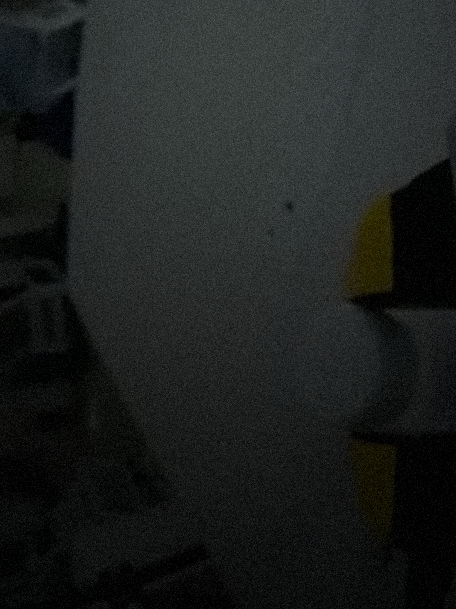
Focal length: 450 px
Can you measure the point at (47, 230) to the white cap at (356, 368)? ~3548 millimeters
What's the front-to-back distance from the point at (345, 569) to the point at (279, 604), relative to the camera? ~98 millimeters
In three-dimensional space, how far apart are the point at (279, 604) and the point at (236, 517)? ~127 millimeters
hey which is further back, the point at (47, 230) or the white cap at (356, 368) the point at (47, 230)
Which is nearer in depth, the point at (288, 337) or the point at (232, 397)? the point at (288, 337)
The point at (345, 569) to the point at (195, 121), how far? ~485 millimeters
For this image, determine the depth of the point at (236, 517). ~532 millimeters
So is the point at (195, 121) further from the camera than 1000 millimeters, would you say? no
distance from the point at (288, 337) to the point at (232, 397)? ~129 millimeters
